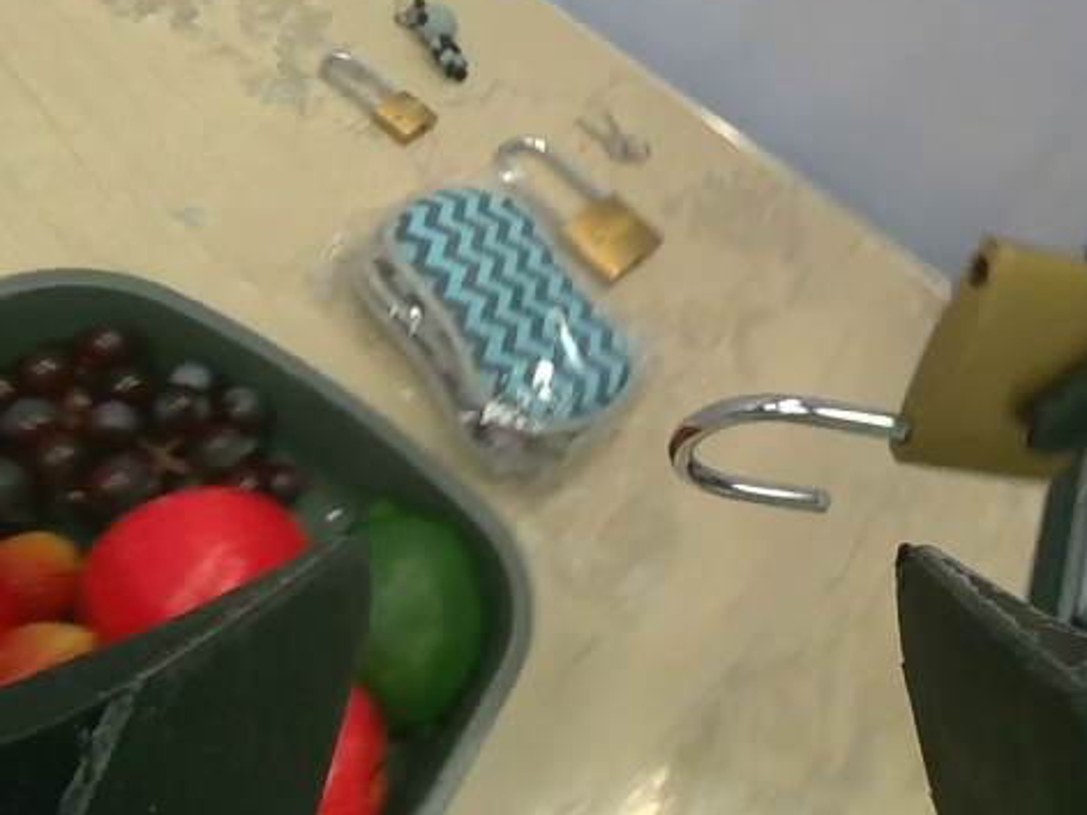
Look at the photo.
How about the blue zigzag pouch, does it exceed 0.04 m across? Yes.
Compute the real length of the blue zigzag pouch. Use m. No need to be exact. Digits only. 0.14
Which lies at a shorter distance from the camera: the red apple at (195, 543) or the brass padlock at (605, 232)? red apple
